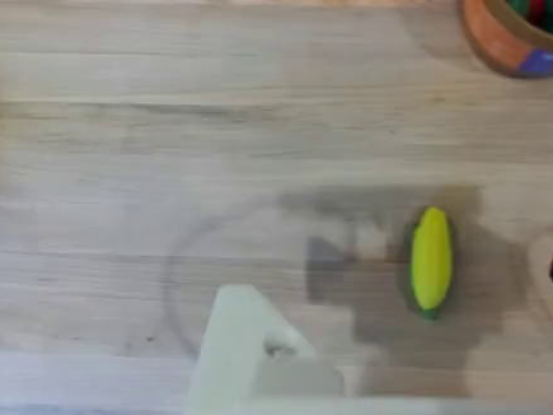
Query: I'd like to know the width of the vegetable at x=431, y=259.
Result: Around 1.3in
Query: Actual length of the vegetable at x=431, y=259, please.
Result: Around 3.6in
Query: Using depth, how far is the vegetable at x=431, y=259 from the empty holder at x=514, y=46?
Result: Around 6.9in
Query: At what distance from the camera does the empty holder at x=514, y=46 appear?
Result: Around 13.8in
